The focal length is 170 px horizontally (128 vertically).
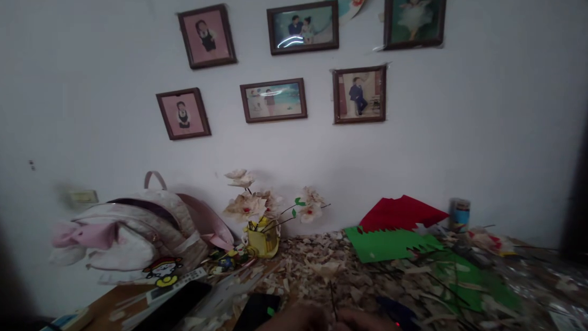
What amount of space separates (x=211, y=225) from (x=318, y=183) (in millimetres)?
455

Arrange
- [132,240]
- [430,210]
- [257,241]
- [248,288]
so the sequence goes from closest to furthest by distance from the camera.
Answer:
[132,240]
[248,288]
[257,241]
[430,210]

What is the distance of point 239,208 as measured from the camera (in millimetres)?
328

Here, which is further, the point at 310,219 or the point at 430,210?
the point at 430,210

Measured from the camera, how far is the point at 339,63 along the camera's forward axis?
0.52 metres

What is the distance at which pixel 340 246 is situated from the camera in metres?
0.52

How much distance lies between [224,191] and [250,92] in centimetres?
46.5

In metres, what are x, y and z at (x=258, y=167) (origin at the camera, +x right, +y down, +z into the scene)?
(-0.126, 0.011, 0.591)

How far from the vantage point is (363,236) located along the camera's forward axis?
0.52 meters

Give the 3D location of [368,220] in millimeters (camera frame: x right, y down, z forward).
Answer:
(261, 258, 574)

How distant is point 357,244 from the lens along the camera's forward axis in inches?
19.21

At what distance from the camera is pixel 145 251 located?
0.36 metres

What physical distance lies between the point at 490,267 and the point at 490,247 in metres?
0.13

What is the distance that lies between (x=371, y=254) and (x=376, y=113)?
0.55 metres

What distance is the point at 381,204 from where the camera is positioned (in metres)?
0.57

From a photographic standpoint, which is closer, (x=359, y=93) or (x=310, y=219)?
(x=310, y=219)

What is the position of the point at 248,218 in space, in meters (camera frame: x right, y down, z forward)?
(-0.084, 0.130, 0.301)

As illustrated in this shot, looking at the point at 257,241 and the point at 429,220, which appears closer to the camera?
the point at 257,241

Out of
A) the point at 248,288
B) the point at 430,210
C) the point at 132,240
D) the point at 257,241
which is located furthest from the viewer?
the point at 430,210

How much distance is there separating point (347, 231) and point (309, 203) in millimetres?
288

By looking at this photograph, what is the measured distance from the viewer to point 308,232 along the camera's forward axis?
618 millimetres

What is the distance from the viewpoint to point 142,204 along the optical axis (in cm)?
54.0

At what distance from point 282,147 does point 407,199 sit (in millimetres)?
486
